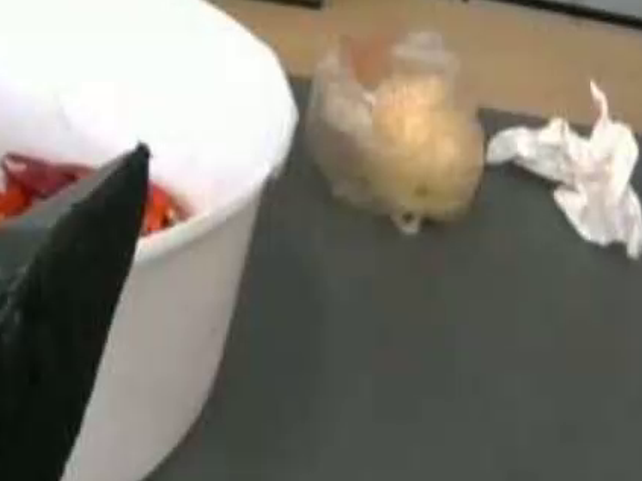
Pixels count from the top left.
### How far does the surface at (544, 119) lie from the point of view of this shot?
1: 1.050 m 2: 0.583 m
2

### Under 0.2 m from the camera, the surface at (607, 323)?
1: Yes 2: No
2

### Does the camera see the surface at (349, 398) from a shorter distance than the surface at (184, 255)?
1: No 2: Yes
1

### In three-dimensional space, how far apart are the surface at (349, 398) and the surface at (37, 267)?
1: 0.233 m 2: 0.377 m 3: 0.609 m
1

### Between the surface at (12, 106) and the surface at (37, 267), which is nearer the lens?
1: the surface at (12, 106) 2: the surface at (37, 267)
2

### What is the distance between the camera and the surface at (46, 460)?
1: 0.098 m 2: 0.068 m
1

